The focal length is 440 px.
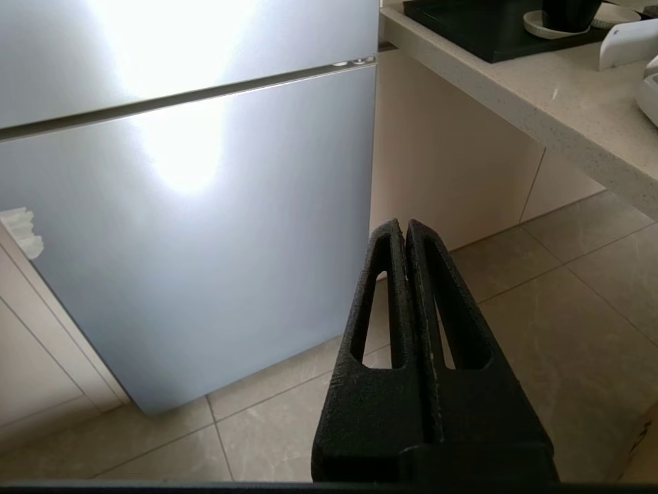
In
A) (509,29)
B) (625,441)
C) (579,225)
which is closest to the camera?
(509,29)

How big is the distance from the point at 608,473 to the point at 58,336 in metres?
1.221

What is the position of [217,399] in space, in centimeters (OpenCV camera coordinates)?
(-27.8, 38.2, 115.9)

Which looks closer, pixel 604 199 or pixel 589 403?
pixel 589 403

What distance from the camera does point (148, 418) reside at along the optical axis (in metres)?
1.136

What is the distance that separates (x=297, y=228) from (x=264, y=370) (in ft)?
1.569

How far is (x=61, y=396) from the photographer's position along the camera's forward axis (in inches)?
41.98

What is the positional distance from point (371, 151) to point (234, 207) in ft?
0.919

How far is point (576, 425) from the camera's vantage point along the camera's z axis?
105.6cm

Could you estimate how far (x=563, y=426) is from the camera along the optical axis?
41.55 inches

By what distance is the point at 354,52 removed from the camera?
720 mm

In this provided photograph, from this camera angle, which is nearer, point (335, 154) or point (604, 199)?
point (335, 154)

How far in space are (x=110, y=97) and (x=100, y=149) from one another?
7.9 cm

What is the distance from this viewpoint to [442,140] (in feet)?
3.446

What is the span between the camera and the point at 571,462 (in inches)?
39.23

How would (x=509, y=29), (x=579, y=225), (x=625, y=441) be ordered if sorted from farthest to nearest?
1. (x=579, y=225)
2. (x=625, y=441)
3. (x=509, y=29)

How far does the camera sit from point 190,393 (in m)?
1.108

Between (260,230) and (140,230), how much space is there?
0.679ft

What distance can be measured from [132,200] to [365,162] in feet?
1.358

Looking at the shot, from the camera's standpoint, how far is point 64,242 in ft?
2.377

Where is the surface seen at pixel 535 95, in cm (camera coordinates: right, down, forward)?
(25.7, -18.9, 53.9)

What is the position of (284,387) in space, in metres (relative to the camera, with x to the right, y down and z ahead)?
(-0.112, 0.359, 1.169)
